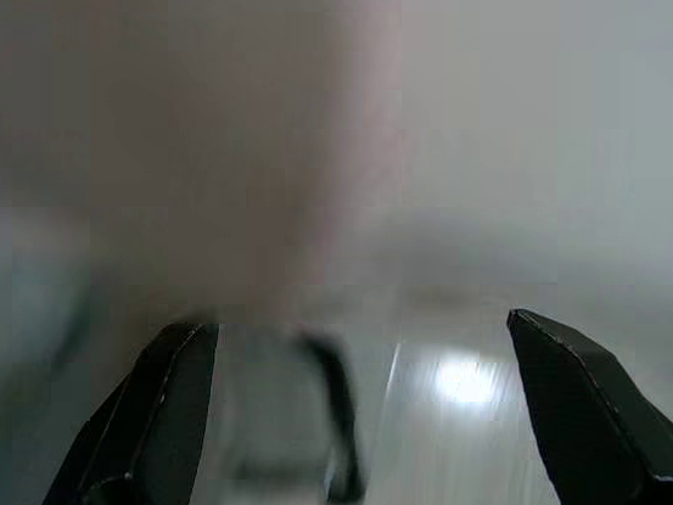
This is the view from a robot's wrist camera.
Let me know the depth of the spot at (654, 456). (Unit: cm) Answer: 6.8 cm
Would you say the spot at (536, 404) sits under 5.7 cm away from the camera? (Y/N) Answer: N
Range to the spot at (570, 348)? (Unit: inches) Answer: 3.5 in
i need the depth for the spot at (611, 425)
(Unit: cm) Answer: 7.4 cm
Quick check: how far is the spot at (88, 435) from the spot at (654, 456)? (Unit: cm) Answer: 8.1 cm
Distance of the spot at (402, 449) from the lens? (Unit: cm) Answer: 49.3 cm
